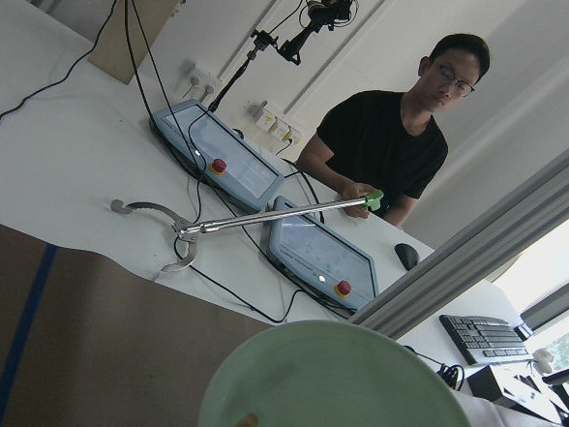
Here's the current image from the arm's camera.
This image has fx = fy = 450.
[request] How much distance lies between the spot at (x=491, y=332) and the operator at (x=398, y=142), point to point (centimeters)? Just the number. Not visible? Then just say 'none'.
[reply] 67
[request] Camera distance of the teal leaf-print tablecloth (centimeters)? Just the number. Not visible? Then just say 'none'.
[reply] none
